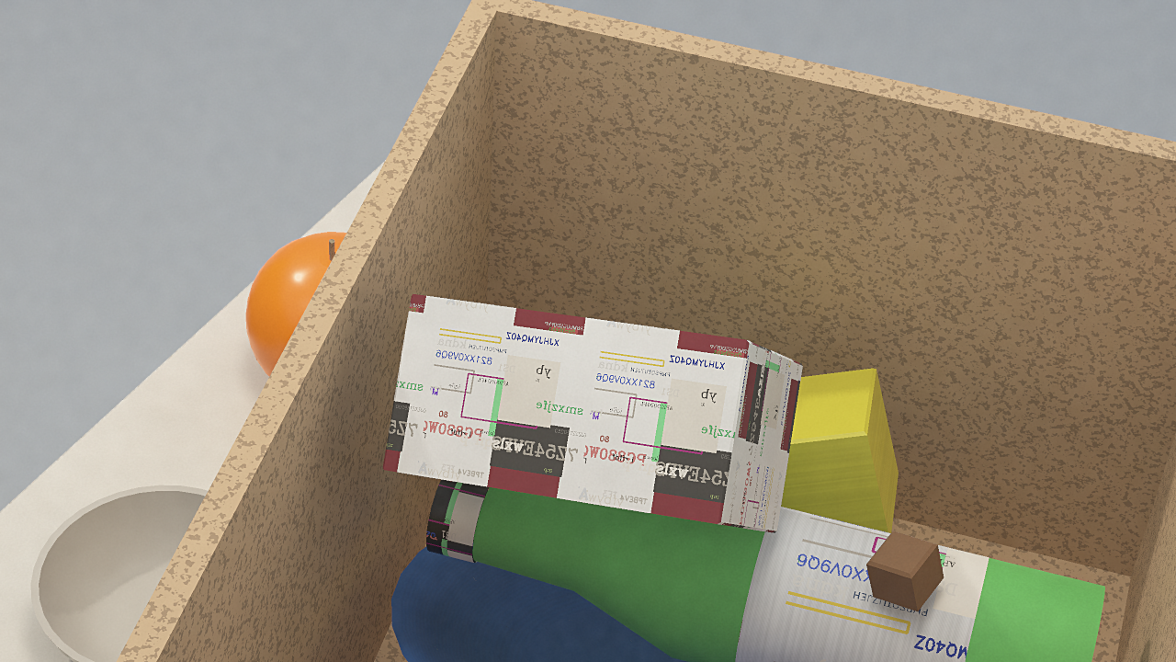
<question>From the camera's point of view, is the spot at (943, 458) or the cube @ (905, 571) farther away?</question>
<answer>spot at (943, 458)</answer>
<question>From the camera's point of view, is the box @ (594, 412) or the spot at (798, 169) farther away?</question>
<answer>spot at (798, 169)</answer>
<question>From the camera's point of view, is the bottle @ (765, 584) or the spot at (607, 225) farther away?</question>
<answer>spot at (607, 225)</answer>
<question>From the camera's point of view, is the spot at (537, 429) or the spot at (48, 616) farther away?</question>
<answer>spot at (48, 616)</answer>
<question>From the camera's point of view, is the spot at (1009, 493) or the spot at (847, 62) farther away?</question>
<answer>spot at (847, 62)</answer>
